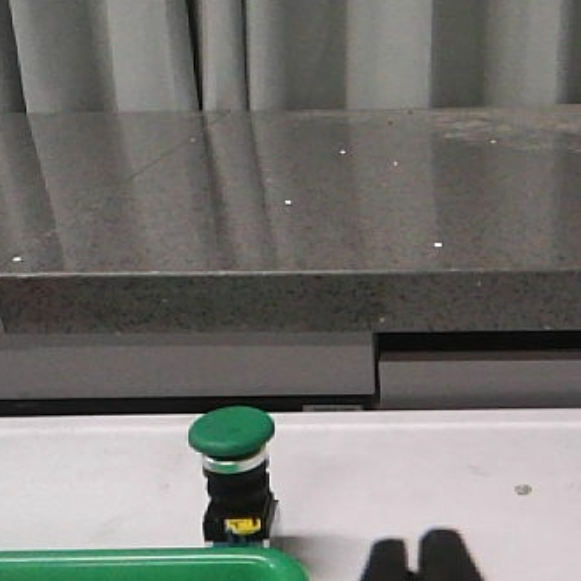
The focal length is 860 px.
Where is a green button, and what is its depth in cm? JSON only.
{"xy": [227, 432], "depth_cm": 38.7}
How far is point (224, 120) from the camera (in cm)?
103.4
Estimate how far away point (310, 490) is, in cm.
48.3
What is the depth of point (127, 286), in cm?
52.1
